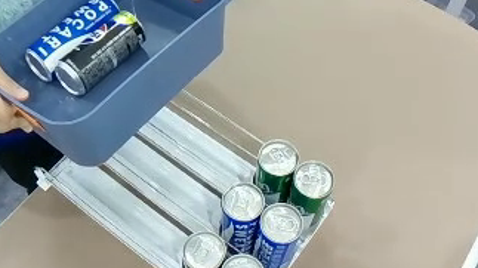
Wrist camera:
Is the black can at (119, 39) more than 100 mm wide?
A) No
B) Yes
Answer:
A) No
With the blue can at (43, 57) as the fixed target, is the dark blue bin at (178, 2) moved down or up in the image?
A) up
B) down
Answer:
B) down
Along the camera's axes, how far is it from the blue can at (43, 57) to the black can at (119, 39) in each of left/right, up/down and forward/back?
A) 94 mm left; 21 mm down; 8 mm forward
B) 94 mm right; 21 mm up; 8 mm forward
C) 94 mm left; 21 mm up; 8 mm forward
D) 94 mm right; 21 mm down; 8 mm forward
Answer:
B) 94 mm right; 21 mm up; 8 mm forward
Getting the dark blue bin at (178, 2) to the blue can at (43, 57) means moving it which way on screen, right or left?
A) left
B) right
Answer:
A) left
